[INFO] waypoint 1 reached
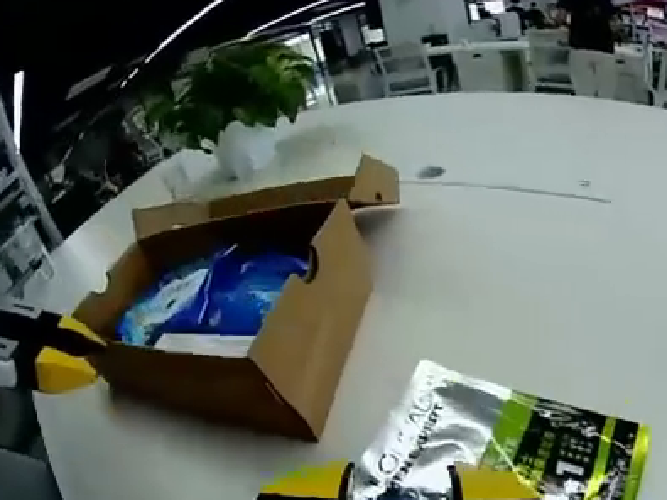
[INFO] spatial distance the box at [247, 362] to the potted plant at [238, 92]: 633 mm
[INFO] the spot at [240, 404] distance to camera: 211 mm
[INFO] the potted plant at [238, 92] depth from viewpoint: 656 mm
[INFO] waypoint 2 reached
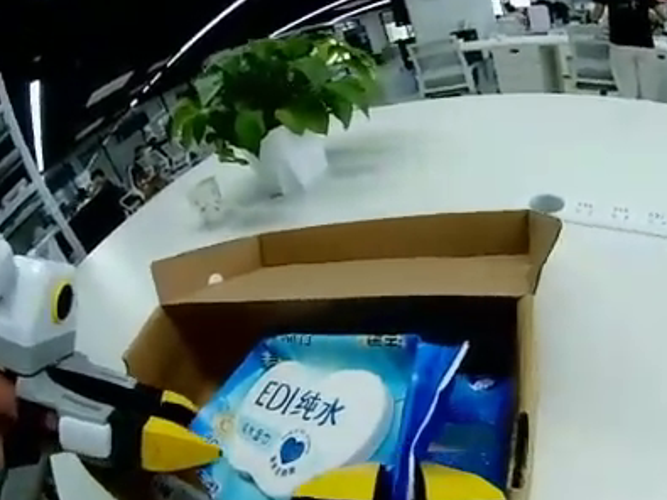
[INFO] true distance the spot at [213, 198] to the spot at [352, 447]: 665 mm
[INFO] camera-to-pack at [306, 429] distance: 140 mm
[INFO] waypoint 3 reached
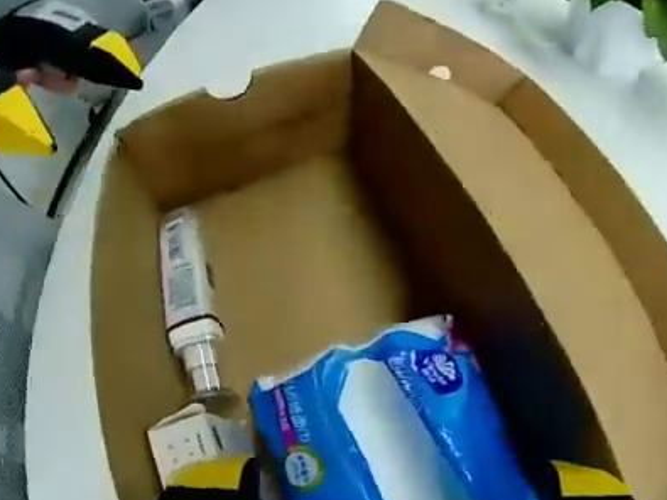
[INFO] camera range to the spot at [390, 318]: 194 mm
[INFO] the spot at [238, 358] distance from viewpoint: 187 mm
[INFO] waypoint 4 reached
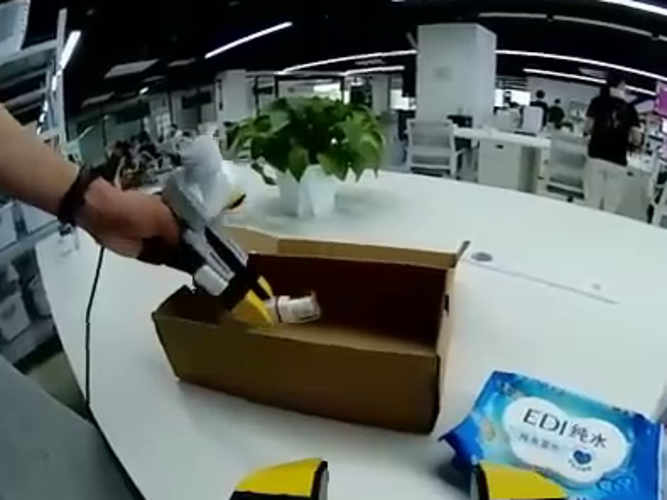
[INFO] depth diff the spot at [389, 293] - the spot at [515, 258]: -172 mm
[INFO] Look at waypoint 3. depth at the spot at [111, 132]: 331 mm
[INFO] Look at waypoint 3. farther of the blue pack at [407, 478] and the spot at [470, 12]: the spot at [470, 12]
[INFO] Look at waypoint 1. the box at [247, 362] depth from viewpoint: 170 mm
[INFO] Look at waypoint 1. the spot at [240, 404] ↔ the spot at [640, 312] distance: 300 mm
